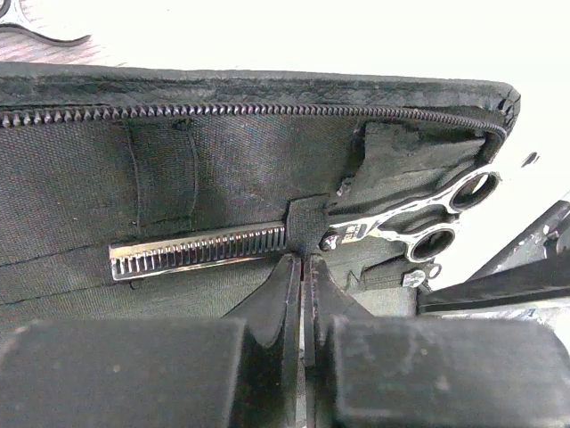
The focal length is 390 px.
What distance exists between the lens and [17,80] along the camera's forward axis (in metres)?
0.097

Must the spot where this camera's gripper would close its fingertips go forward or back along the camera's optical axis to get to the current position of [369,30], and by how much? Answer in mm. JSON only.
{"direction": "forward", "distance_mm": 38}

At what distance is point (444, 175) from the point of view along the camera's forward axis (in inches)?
5.71

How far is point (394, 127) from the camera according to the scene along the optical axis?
0.119 metres

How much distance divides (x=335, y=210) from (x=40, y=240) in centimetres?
9.3

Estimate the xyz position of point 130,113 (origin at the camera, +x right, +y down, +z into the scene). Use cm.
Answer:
(-4.0, -2.6, 10.3)

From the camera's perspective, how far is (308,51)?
174 mm

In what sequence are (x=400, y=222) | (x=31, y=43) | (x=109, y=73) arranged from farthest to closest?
(x=400, y=222)
(x=31, y=43)
(x=109, y=73)

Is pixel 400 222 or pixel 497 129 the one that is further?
pixel 400 222

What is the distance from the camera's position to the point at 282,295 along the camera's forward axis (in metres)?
0.099

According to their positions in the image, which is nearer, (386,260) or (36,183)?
(36,183)

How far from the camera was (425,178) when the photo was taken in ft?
0.471

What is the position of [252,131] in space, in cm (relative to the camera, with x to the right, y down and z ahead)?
(-0.9, -2.4, 11.2)

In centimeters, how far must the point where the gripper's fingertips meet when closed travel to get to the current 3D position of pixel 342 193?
3.3

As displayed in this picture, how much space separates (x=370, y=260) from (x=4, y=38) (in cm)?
15.4

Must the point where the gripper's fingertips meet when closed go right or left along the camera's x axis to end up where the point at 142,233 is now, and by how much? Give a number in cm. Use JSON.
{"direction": "left", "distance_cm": 5.0}

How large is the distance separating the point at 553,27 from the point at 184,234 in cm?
29.3

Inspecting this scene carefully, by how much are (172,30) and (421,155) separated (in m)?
0.104

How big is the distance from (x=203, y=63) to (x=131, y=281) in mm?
87

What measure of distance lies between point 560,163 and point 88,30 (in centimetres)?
32.8

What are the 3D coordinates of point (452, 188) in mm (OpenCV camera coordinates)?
(66, -10, 146)

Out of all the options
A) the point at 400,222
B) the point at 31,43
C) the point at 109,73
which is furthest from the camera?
the point at 400,222

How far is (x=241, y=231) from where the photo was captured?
13.4cm

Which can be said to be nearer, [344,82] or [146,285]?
[344,82]

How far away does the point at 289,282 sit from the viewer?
11.0 centimetres

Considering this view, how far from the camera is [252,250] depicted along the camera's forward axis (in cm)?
13.9

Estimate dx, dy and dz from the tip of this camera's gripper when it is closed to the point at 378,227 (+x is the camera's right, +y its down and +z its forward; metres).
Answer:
(0.032, -0.013, 0.003)
